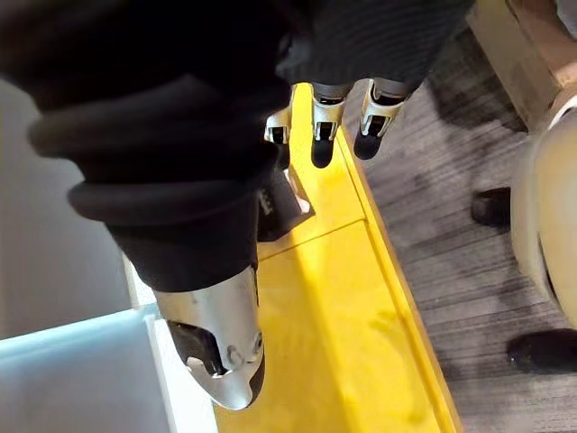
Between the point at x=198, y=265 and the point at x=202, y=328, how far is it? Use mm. They're about 18 mm apart.
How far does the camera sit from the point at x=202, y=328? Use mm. Its depth is about 68 mm.
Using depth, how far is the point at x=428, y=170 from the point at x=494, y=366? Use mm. Roughly 406 mm in a straight line.
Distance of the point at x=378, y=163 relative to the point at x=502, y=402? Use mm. Just about 536 mm.
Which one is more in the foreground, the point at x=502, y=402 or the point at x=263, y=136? The point at x=263, y=136 is the nearer one.
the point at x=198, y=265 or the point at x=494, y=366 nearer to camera It's the point at x=198, y=265.
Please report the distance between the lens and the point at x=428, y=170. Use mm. The point at x=428, y=170 sits about 593 mm away.
